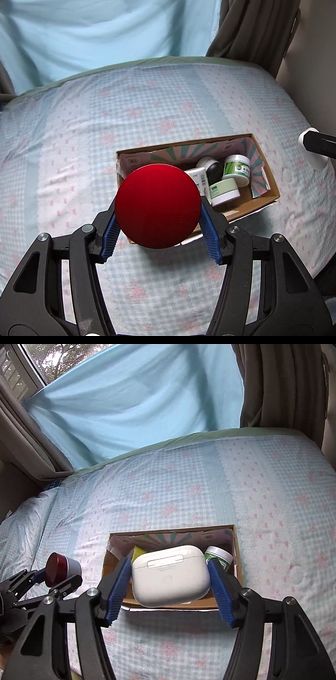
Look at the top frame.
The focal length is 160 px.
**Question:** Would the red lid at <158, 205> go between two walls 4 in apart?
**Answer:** Yes

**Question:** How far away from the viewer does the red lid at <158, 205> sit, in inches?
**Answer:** 3.3 in

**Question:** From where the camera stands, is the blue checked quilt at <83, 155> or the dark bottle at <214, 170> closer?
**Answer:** The dark bottle

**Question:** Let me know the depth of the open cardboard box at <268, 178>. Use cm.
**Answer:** 29.3 cm

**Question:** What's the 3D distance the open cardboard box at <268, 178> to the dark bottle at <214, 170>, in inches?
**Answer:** 5.1 in

